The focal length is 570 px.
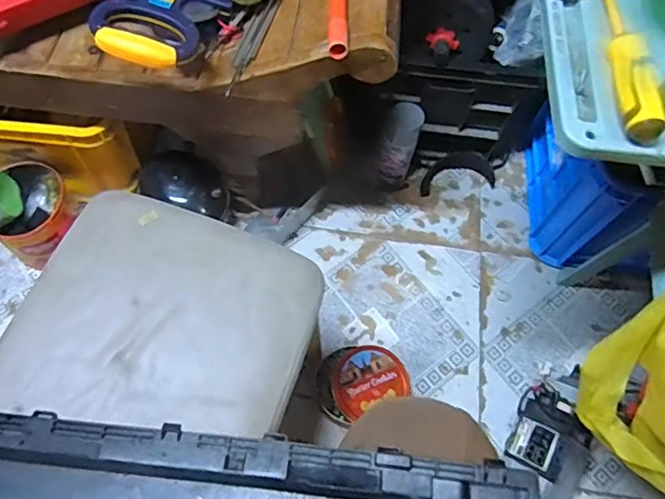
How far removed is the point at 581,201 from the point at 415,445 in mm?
648

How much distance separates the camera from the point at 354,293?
1.091 meters

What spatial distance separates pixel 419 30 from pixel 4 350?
0.759 meters

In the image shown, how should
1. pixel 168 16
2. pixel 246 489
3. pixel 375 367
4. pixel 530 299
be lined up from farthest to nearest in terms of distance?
1. pixel 530 299
2. pixel 375 367
3. pixel 168 16
4. pixel 246 489

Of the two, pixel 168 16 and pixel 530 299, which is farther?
pixel 530 299

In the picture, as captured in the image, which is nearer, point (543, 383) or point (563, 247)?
point (543, 383)

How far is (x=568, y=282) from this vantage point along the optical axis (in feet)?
3.664

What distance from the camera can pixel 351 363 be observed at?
3.238 feet

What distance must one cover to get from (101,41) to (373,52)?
329 mm

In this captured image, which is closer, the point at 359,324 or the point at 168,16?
the point at 168,16

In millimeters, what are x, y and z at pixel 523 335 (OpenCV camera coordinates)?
(351, 154, 1082)

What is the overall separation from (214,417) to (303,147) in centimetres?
65.4

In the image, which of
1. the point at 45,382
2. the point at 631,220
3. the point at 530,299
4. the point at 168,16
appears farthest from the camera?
the point at 530,299

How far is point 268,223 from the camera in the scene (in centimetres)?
112.3

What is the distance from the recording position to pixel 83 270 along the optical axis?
60.1 centimetres

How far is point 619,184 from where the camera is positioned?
88.5 cm

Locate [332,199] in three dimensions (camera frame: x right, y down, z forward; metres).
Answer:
(-0.001, -0.106, 1.169)

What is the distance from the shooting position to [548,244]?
110.5cm

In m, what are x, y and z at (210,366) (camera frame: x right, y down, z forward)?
(-0.123, 0.116, 0.571)

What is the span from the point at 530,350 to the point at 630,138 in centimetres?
67.4

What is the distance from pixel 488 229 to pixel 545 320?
200mm

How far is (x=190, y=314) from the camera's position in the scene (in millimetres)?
592

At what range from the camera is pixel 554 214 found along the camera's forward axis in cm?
104.6
